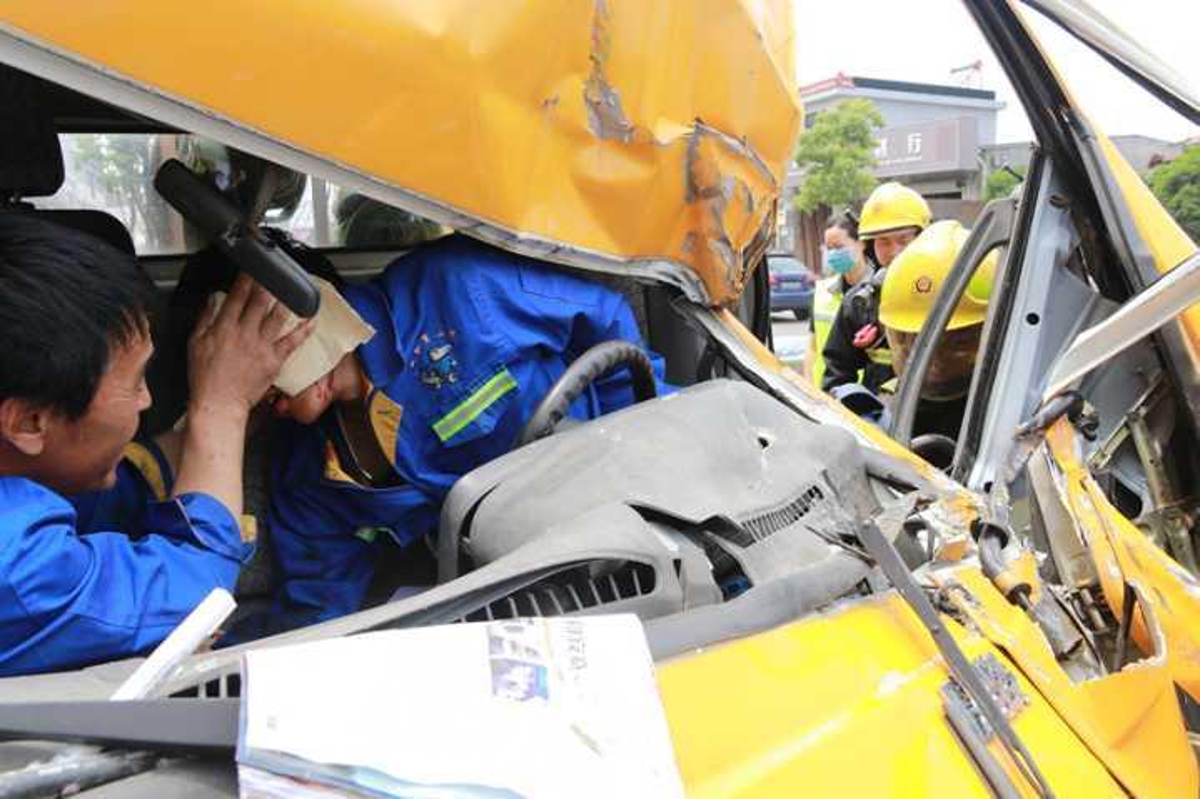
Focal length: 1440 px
Prompt: What's the camera's distance to the air vent grille at pixel [571, 592] in meters? Answer in a sentence.
Response: The estimated depth of the air vent grille at pixel [571, 592] from the camera is 1.64 m.

